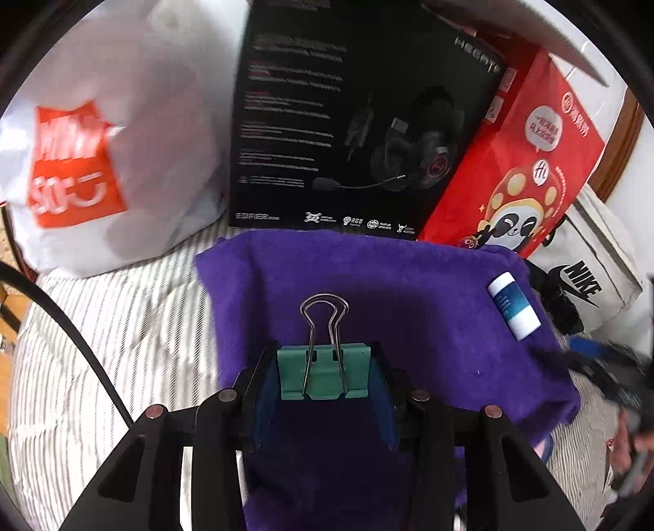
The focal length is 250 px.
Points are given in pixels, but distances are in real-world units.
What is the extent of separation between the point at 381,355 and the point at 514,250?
319 millimetres

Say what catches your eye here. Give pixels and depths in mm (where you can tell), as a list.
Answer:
- purple towel (408, 293): 222 mm
- white Miniso shopping bag (123, 134)
- bed (101, 326)
- black headset box (348, 123): 163 mm

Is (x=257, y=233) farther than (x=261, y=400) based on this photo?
Yes

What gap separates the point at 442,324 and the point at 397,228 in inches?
4.45

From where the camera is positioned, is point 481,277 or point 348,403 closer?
point 348,403

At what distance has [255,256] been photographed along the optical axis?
0.581 feet

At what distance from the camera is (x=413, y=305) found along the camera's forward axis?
0.707 feet

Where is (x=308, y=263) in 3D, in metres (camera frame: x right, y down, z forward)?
(-0.011, -0.015, 0.196)

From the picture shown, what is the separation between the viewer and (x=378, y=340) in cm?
18.7

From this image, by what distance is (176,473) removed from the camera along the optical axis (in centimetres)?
5.0

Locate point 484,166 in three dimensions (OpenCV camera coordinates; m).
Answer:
(0.154, -0.111, 0.184)

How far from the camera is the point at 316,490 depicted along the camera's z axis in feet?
0.369

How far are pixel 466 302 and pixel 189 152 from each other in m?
0.288

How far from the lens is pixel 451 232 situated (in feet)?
0.816

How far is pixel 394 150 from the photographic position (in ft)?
0.607

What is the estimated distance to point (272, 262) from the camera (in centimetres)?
18.5

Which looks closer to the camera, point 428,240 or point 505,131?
point 505,131

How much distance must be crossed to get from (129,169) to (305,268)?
5.69 inches
